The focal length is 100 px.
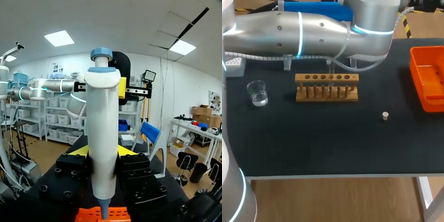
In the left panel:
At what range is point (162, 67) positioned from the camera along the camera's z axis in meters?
2.64

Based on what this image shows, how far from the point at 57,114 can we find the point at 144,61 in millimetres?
2978

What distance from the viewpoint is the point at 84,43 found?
2.13m

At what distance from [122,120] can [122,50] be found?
1.95 meters

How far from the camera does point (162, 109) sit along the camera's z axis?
2726 mm

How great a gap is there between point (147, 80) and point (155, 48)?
1136mm

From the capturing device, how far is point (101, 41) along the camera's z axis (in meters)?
2.08

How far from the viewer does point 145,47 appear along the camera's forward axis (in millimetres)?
2180

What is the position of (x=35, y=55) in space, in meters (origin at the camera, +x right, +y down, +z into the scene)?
(-2.482, -1.852, 2.356)

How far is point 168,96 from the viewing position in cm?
270.2

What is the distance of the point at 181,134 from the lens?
2732mm

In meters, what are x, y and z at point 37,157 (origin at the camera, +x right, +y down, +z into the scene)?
(-1.462, 0.947, 1.497)

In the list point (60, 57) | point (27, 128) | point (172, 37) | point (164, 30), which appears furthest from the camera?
point (60, 57)

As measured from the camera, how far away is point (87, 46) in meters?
2.31

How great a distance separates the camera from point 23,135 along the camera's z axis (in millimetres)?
1232

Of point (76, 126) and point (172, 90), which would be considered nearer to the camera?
point (76, 126)

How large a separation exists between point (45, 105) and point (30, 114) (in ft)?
4.02

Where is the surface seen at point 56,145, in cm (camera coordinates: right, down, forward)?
(-134.9, 87.3, 218.7)

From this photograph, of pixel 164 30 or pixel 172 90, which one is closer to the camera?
pixel 164 30

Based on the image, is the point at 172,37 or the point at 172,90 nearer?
the point at 172,37

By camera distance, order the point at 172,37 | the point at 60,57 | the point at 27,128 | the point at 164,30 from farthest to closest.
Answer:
the point at 60,57
the point at 27,128
the point at 172,37
the point at 164,30

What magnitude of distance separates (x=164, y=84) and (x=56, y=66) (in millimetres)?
3379

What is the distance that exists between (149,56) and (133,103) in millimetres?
1727
